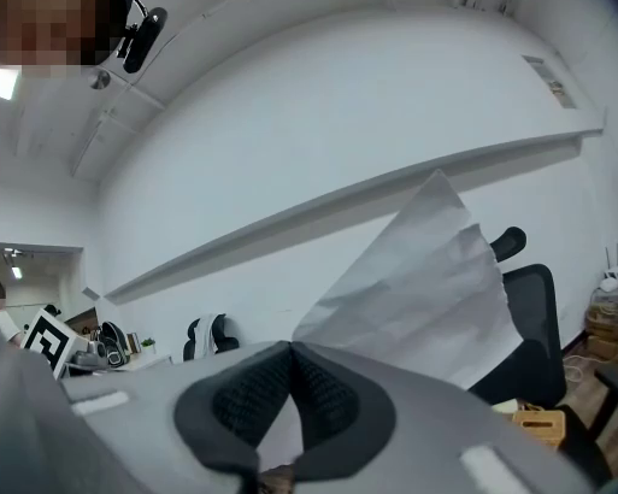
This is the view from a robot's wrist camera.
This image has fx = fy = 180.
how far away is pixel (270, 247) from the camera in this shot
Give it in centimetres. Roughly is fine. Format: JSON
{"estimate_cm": 111}
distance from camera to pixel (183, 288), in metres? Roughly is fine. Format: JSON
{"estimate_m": 1.25}
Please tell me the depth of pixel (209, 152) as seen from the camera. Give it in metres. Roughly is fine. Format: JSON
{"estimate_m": 1.10}
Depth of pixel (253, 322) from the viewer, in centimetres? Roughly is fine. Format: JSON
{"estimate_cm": 109}
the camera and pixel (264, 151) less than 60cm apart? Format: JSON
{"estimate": false}
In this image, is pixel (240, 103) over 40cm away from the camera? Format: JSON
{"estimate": true}
